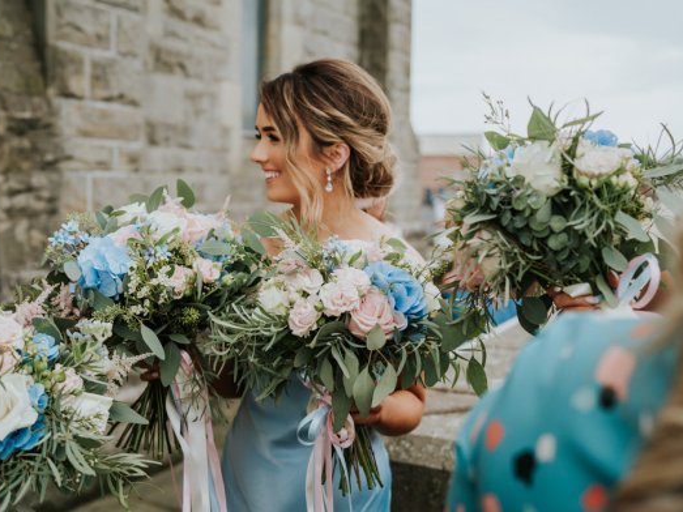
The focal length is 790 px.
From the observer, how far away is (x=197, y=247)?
2.31 meters

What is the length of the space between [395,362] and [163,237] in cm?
74

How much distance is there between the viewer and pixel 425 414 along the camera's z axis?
403 centimetres

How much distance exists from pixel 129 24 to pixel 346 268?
3.47 metres

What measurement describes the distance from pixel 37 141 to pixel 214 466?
9.15ft

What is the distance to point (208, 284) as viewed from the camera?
2.26 meters

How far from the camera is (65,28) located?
4.66 metres

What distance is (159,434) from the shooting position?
2.46 metres

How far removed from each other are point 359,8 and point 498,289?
742cm

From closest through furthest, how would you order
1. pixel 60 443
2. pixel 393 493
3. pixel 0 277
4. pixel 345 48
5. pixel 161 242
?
pixel 60 443 < pixel 161 242 < pixel 393 493 < pixel 0 277 < pixel 345 48

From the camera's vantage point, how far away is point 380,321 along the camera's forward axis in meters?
2.10

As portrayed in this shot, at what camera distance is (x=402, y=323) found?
7.04 ft

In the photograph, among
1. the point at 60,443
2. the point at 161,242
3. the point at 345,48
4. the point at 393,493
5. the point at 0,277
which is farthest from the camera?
the point at 345,48

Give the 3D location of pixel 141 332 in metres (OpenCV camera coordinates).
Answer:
(-0.55, 0.21, 2.18)

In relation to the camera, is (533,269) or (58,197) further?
(58,197)

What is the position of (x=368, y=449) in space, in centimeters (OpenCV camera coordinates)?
(9, 60, 246)

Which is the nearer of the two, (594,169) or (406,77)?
(594,169)

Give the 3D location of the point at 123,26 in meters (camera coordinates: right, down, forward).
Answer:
(-1.37, -1.44, 4.97)

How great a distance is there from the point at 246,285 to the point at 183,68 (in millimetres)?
4100

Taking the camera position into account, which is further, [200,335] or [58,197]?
[58,197]

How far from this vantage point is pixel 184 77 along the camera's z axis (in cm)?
604

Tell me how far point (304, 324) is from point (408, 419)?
1.73ft

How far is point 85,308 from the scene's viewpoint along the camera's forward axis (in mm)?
2219
